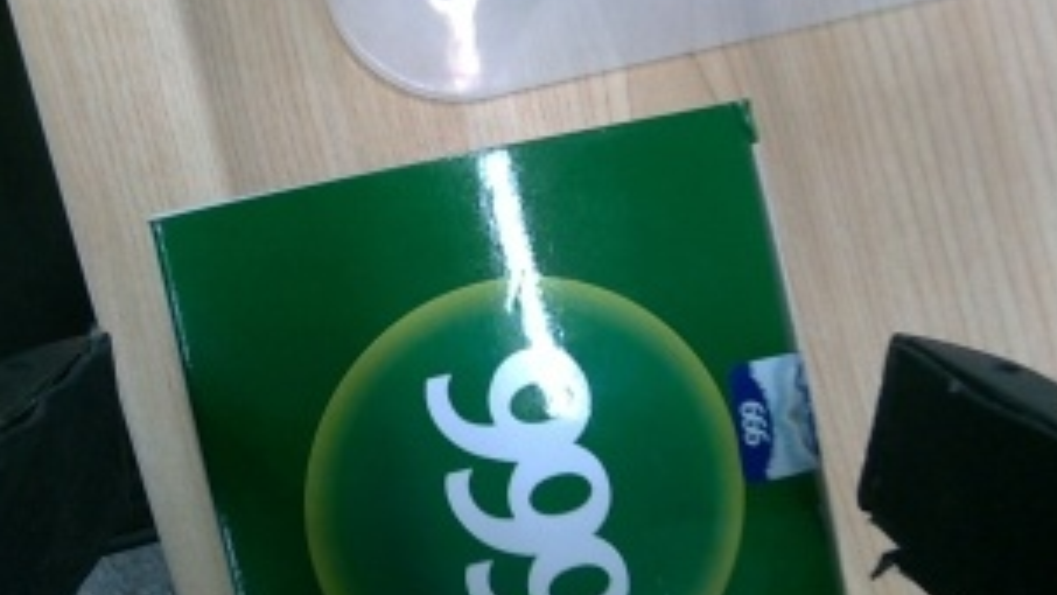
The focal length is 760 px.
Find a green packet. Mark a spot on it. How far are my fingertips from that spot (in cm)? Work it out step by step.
Where the fingertips would meet: at (482, 351), depth ≈ 11.2 cm
Green packet: at (488, 337), depth ≈ 9.2 cm
Forward = object depth - fingertip depth = 9.2 - 11.2 = -2.0 cm
Right of the fingertips ≈ -0.1 cm
Down from the fingertips ≈ -0.3 cm
Straight-line distance = sqrt(forward^2 + right^2 + down^2) = sqrt((-2.0)^2 + (-0.1)^2 + (-0.3)^2) = 2.0 cm
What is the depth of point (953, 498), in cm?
7.4
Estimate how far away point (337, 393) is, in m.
0.091
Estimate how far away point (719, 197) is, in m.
0.094
